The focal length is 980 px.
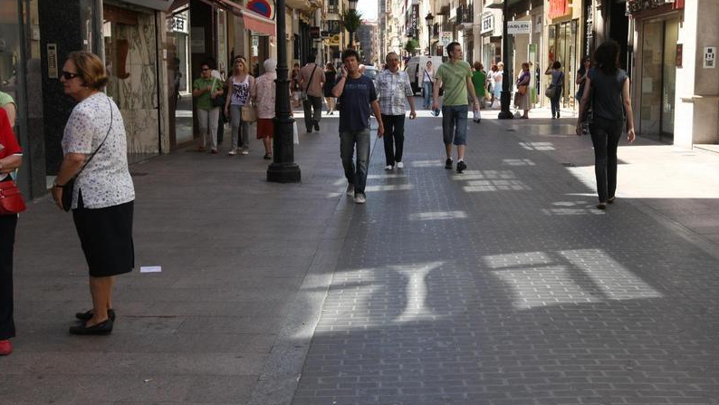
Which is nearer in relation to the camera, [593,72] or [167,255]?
[167,255]

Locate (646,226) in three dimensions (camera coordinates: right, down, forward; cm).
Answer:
(286, 23, 968)

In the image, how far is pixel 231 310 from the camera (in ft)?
21.3

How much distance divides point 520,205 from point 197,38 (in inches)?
553

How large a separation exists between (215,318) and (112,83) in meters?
11.2

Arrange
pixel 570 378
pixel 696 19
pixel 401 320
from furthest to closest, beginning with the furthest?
pixel 696 19 → pixel 401 320 → pixel 570 378

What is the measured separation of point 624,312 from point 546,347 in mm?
1022

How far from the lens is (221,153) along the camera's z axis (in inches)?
722

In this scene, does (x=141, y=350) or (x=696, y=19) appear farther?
(x=696, y=19)

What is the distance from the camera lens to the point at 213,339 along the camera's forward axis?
581cm

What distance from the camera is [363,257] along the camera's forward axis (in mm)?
8267

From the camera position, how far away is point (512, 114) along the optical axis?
3054 centimetres

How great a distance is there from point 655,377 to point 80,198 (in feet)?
10.9

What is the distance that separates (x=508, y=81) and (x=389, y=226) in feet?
67.5

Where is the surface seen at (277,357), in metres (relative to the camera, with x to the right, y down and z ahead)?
(-0.45, 0.85, 5.43)

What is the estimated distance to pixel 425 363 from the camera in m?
5.28

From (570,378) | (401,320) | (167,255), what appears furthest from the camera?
(167,255)

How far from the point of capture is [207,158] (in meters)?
17.4

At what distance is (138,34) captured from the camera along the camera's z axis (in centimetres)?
1784

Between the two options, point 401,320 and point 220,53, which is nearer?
point 401,320

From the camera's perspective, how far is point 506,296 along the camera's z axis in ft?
22.2

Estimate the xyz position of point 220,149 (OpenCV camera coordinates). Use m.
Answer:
(-2.69, -1.02, 19.20)

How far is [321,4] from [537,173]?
5264 cm
